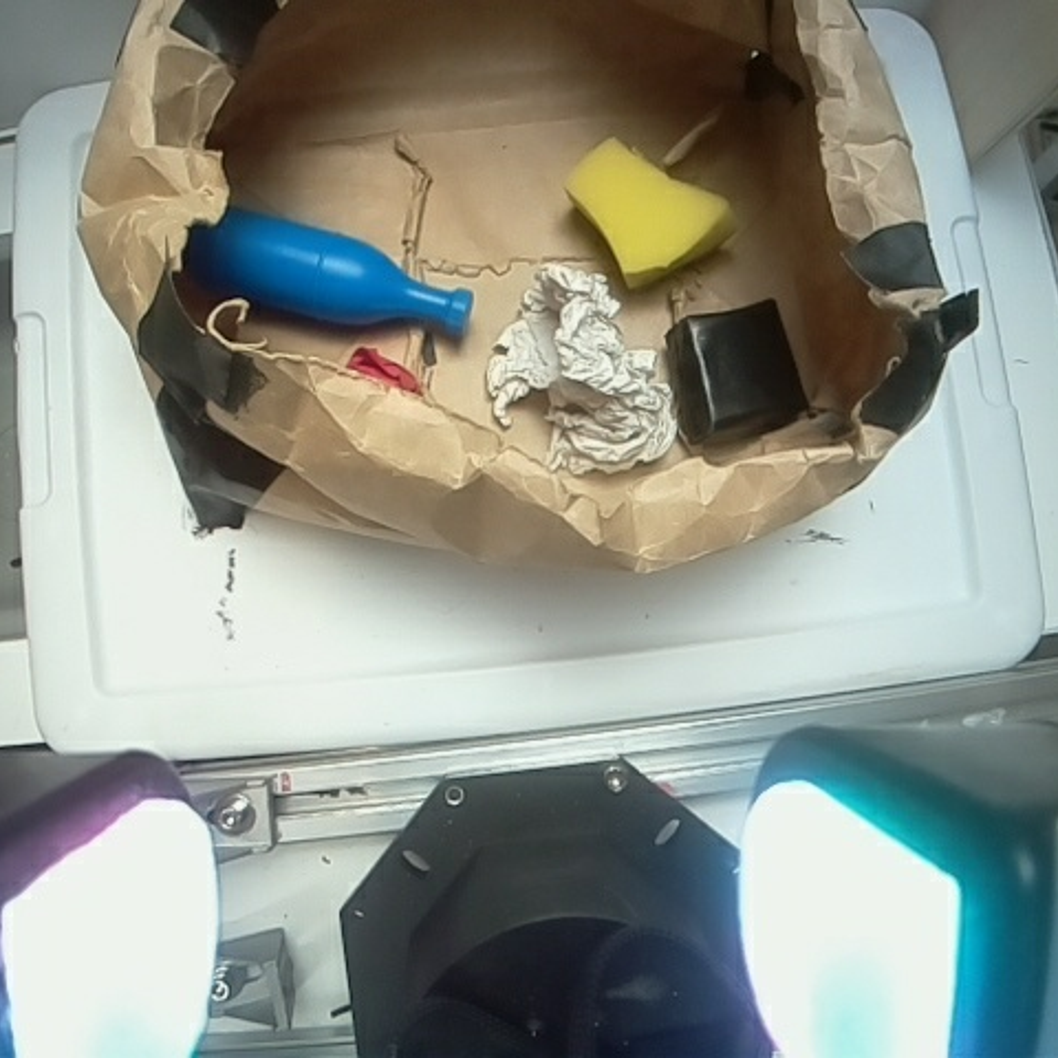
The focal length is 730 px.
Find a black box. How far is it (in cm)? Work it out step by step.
Position in the image: (732, 371)
Opposite edges: (711, 313), (750, 439)
Apparent size = √((750 - 711)² + (439 - 313)²) = 132 px
Real size ≈ 5.0 cm
Distance from the camera = focal length · real size / apparent size = 730 · 5.0 / 132 = 27.7 cm
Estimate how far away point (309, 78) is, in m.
0.28
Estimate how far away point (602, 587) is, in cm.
28.2
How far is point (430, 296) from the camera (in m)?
0.28
